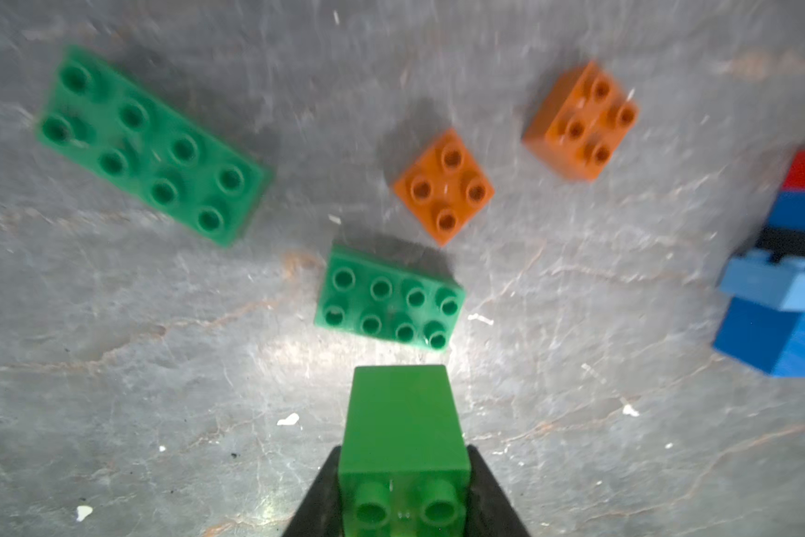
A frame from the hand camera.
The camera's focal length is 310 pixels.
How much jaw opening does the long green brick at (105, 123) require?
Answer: 1.2 inches
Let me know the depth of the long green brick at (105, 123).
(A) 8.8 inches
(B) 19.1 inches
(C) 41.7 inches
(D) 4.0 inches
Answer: (D) 4.0 inches
